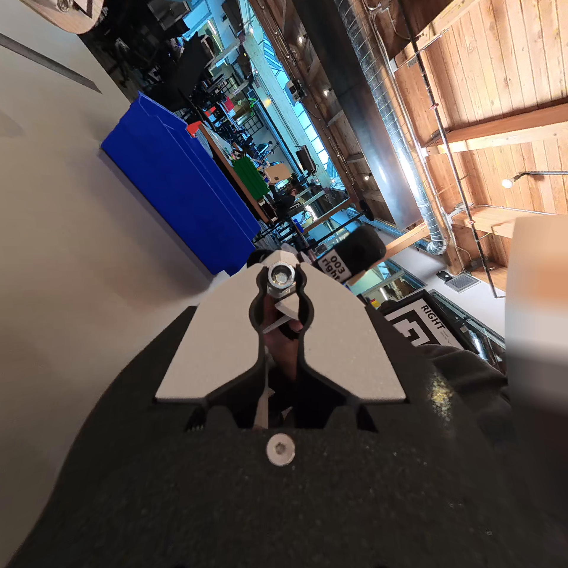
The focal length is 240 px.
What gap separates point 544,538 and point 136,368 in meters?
0.394

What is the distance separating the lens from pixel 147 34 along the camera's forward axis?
7.937 feet

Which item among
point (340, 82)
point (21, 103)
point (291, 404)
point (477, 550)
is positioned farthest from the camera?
point (340, 82)

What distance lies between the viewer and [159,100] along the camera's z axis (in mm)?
1741

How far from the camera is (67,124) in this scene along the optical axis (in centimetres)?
32.9

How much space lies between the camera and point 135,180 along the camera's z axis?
15.31 inches

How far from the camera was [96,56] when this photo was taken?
2.587 meters

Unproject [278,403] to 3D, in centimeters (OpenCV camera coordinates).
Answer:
(-1.1, 25.8, 51.4)

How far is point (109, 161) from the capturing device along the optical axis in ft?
1.205

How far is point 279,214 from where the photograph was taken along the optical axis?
4.036 m

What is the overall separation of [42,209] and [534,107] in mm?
3884

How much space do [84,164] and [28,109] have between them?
0.230ft

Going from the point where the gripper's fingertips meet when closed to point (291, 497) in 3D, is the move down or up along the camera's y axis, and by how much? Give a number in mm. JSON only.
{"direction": "down", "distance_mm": 48}

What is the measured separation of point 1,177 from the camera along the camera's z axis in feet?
0.680

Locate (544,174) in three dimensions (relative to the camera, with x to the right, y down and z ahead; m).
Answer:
(2.830, -1.189, 2.586)

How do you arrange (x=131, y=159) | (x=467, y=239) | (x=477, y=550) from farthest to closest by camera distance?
(x=467, y=239) > (x=131, y=159) > (x=477, y=550)

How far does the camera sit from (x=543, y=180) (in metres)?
2.704

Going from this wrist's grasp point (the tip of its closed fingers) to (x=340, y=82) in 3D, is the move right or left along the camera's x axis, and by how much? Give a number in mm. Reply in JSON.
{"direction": "right", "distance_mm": 841}

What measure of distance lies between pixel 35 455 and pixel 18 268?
0.433 feet

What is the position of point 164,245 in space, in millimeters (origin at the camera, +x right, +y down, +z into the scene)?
(-188, -61, 374)

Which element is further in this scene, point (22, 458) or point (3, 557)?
point (22, 458)

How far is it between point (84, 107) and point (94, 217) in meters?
0.264

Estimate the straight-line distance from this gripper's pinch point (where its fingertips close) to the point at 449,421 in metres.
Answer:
0.104

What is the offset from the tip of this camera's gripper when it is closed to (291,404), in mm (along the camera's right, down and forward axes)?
(16, 266, 363)

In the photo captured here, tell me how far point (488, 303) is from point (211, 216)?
4.862 m

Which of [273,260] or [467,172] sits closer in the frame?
[273,260]

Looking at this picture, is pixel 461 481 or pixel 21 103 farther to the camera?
pixel 21 103
